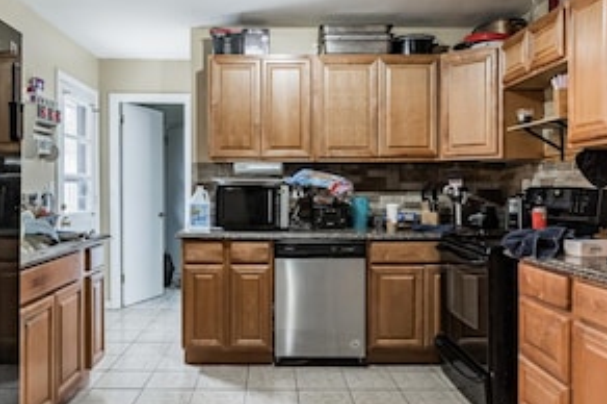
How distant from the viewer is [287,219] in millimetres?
4144

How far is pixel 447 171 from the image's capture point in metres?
4.36

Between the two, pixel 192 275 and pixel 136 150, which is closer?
pixel 192 275

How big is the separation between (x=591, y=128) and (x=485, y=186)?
5.87 feet

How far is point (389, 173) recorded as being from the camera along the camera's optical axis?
14.3 feet

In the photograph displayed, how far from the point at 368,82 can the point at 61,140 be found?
2457mm

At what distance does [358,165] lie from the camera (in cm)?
435

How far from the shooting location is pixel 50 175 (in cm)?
400

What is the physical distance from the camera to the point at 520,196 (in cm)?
371

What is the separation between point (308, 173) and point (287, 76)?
736mm

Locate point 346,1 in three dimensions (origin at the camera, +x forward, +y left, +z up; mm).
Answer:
(3694, -276, 1353)

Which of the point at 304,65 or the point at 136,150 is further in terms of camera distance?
the point at 136,150

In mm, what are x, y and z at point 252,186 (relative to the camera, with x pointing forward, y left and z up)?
(4042, 386, 119)

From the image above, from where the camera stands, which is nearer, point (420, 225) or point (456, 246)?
point (456, 246)

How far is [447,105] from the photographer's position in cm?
394

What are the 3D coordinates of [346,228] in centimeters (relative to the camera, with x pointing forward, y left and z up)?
(421, -31, -19)

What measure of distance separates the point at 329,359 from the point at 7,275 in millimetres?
2381

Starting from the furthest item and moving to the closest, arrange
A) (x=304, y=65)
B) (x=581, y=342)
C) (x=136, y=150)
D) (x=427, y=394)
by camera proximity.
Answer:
(x=136, y=150) → (x=304, y=65) → (x=427, y=394) → (x=581, y=342)

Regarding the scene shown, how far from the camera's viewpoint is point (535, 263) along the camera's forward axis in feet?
8.51

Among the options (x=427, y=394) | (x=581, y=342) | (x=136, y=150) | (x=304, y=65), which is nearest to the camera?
(x=581, y=342)

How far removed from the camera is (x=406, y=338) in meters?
3.74

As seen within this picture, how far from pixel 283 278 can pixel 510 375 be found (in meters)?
1.49

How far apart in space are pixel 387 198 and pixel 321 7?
1530mm
